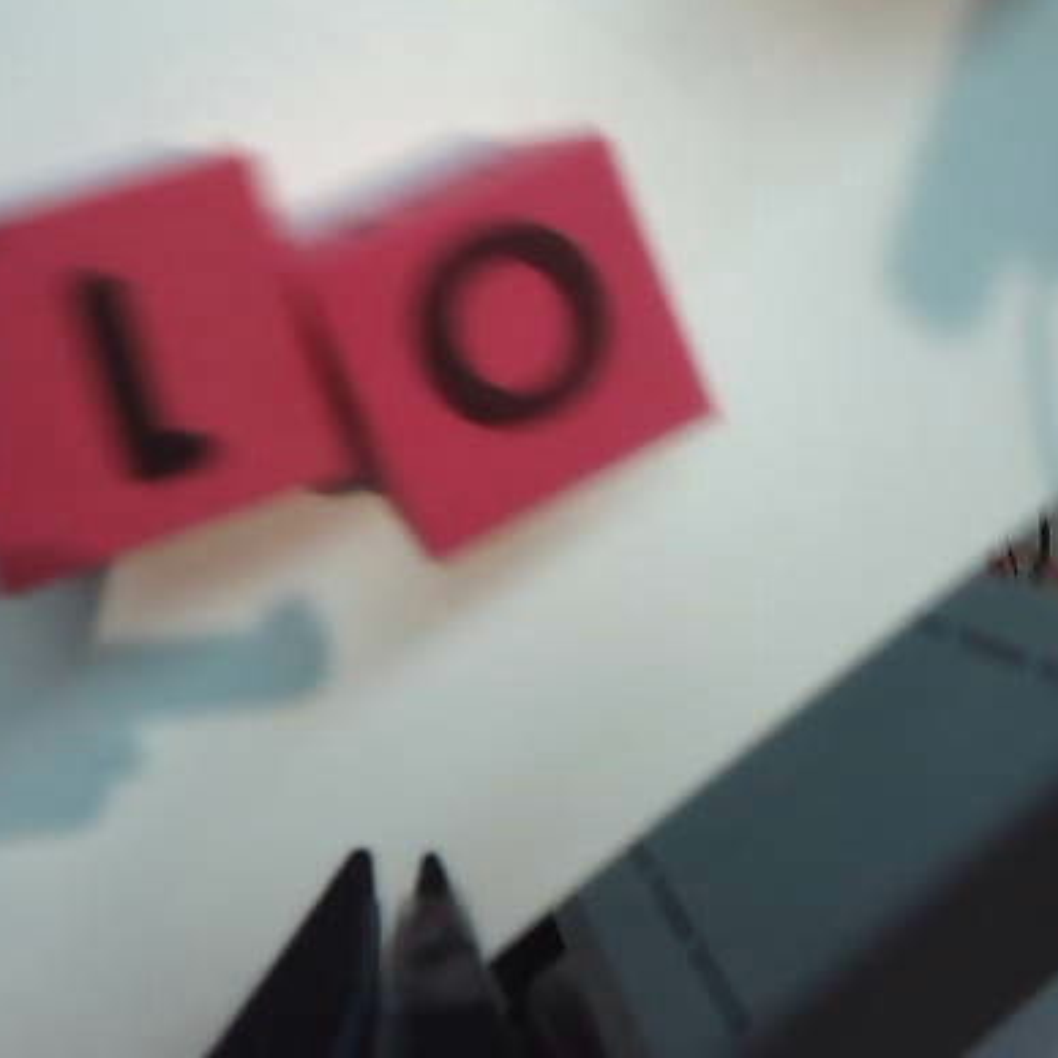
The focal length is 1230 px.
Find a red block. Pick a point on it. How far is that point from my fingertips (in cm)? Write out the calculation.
Where the fingertips would meet: at (393, 902), depth: about 9.5 cm
Red block: at (118, 383), depth: about 17.5 cm
Ahead = object depth - fingertip depth = 17.5 - 9.5 = 8.0 cm
Right of the fingertips: about -4.7 cm
Down from the fingertips: about -4.1 cm
Straight-line distance = sqrt(ahead^2 + right^2 + down^2) = sqrt(8.0^2 + (-4.7)^2 + (-4.1)^2) = 10.1 cm
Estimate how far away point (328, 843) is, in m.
0.249
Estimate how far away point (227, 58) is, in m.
0.224
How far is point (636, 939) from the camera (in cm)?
61.9
